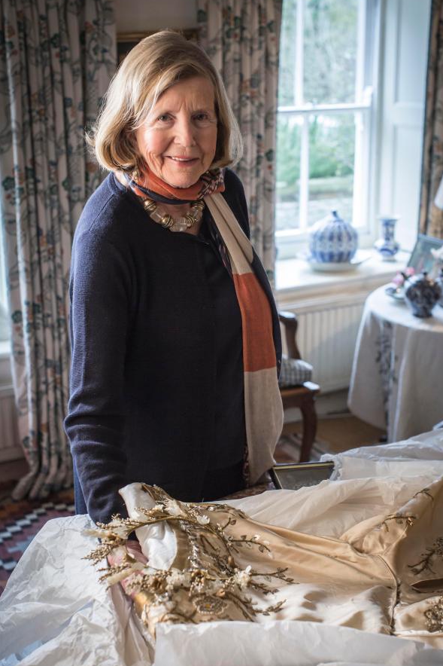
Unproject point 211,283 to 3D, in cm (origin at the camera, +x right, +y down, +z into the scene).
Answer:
(-2, -9, 137)

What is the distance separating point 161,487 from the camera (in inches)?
52.7

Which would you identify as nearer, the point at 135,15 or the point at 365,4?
the point at 135,15

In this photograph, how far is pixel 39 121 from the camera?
2.85m

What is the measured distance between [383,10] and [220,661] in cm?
384

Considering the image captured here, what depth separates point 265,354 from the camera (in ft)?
4.61

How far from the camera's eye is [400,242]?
167 inches

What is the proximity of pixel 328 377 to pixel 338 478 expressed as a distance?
266cm

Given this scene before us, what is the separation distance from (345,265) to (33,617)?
9.99ft

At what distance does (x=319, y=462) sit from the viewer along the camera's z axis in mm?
1357

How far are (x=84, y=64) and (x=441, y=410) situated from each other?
191 centimetres

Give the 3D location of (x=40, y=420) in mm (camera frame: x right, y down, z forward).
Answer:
(-728, 354, 3127)

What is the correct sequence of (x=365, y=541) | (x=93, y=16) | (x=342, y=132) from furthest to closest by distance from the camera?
(x=342, y=132)
(x=93, y=16)
(x=365, y=541)

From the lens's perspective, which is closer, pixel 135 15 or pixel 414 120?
pixel 135 15

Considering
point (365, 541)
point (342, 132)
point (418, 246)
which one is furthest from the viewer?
point (342, 132)

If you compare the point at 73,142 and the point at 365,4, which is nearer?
the point at 73,142

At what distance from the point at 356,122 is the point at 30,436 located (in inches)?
94.6

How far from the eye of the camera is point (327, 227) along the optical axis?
3.77 m

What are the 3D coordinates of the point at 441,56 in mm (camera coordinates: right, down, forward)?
(1045, -1312, 3687)

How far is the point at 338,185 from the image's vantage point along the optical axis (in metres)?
4.22

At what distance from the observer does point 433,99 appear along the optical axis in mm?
3753

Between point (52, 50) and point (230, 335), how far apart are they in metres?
1.87

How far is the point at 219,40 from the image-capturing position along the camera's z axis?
314 centimetres
